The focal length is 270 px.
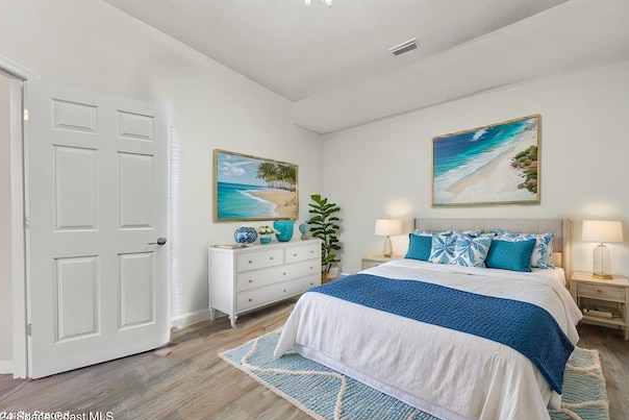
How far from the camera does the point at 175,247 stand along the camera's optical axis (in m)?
2.79

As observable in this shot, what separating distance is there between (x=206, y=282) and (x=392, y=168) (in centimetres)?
305

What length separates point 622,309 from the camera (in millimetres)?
2612

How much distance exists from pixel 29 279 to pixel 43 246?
9.4 inches

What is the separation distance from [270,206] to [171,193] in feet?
4.53

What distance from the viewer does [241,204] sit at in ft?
11.3

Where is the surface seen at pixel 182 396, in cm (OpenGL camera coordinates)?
(-86, -121, -169)

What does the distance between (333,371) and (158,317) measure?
62.4 inches

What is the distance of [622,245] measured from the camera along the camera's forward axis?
8.97 ft

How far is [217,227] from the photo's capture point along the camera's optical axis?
126 inches

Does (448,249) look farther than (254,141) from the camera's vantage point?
No

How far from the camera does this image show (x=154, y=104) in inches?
92.5

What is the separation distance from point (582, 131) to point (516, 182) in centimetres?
74

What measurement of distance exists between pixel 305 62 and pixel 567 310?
3.41m

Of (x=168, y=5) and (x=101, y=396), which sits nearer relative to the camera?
(x=101, y=396)

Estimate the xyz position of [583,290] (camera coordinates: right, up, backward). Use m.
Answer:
(2.56, -0.77, -2.62)

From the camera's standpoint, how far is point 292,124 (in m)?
4.31

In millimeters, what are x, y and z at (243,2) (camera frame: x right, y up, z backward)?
(-605, 1744, -2269)

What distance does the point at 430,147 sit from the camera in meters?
3.80

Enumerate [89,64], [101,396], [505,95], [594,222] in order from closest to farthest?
[101,396] < [89,64] < [594,222] < [505,95]

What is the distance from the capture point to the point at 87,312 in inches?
79.1

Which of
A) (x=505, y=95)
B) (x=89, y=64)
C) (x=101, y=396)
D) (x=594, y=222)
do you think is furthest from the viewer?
(x=505, y=95)

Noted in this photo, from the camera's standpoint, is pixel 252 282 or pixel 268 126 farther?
pixel 268 126
